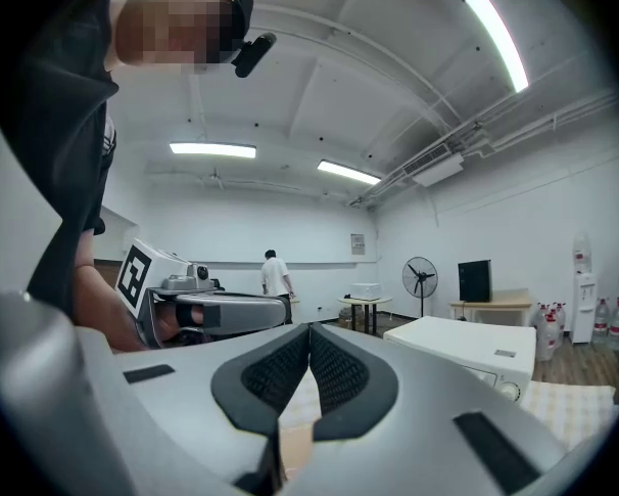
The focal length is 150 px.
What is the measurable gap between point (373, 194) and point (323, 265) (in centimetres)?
211.1

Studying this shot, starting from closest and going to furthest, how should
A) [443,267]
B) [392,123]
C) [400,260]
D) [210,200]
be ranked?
1. [392,123]
2. [443,267]
3. [210,200]
4. [400,260]

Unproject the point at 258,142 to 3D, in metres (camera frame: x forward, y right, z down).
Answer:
(2.210, -0.846, -1.744)

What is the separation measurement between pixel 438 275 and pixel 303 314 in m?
2.955

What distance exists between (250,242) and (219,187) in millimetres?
1454

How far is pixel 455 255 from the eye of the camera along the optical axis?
7.221ft

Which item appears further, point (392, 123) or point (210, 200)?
point (210, 200)

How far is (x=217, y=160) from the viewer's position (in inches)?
100.18

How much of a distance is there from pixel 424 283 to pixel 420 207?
1.680 m

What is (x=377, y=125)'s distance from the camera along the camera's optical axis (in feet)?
6.631

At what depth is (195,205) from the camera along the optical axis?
280.7 cm

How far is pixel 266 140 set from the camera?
2.240m

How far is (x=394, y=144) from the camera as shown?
236.9 centimetres

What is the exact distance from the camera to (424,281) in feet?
8.139

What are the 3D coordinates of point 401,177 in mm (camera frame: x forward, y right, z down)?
(2767, 1929, -1489)

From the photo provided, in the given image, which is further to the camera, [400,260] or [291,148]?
[400,260]

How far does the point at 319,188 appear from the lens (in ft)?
11.300

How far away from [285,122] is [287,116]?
12.3 centimetres

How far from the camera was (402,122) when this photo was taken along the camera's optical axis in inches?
73.33

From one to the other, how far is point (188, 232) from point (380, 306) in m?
4.947

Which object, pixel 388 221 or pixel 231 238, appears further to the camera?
pixel 388 221

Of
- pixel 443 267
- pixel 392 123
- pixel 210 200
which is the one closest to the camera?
pixel 392 123

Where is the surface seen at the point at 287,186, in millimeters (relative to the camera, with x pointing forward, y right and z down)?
(3208, -482, -1335)
